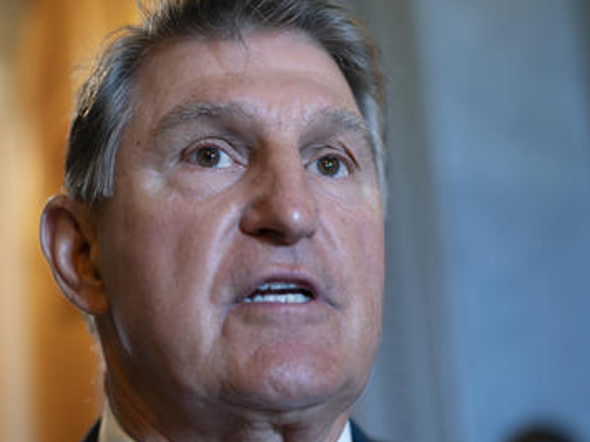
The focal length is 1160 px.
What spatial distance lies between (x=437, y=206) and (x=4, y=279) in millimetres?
3666

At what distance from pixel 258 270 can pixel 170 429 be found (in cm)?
27

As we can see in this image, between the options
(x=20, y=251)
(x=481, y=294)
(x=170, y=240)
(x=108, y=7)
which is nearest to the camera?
(x=170, y=240)

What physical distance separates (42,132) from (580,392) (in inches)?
137

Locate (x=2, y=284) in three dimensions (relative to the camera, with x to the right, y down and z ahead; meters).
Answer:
(-1.63, 0.36, 6.49)

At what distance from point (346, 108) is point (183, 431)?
54 cm

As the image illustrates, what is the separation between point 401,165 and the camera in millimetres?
3569

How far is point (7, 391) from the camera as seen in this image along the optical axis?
6362 mm

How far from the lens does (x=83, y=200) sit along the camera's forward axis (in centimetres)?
180

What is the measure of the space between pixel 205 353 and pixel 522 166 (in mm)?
2377

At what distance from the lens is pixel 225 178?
1.64 metres

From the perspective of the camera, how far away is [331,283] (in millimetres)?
1604

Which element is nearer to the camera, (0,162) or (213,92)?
(213,92)

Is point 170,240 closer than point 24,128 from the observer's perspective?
Yes

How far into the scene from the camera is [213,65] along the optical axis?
5.67 ft

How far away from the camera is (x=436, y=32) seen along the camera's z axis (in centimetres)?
367

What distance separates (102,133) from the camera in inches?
69.3

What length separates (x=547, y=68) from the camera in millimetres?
3912

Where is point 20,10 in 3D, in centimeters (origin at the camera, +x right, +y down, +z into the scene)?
(-163, -125, 698)

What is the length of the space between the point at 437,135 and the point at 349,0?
507 mm

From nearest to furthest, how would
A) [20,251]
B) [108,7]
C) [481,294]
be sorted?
[481,294], [108,7], [20,251]

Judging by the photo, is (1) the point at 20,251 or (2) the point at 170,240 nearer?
(2) the point at 170,240

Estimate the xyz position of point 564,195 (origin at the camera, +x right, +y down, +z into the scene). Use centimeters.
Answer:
(88, -8, 381)
